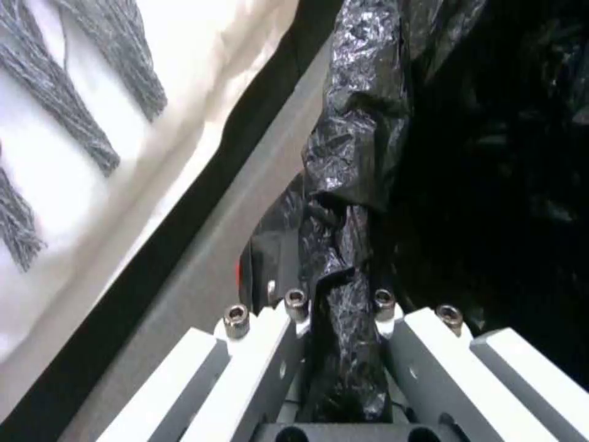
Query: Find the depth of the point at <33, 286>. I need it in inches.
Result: Estimated at 7.4 in.
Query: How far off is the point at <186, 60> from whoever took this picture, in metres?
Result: It's roughly 0.266 m from the lens.
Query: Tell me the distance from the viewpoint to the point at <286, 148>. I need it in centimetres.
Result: 52.8 cm, roughly.
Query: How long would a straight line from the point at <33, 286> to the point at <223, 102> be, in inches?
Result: Around 9.3 in, point to point.
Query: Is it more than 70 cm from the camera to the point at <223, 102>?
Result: nope
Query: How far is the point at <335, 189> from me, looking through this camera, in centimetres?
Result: Looks like 10.7 cm.
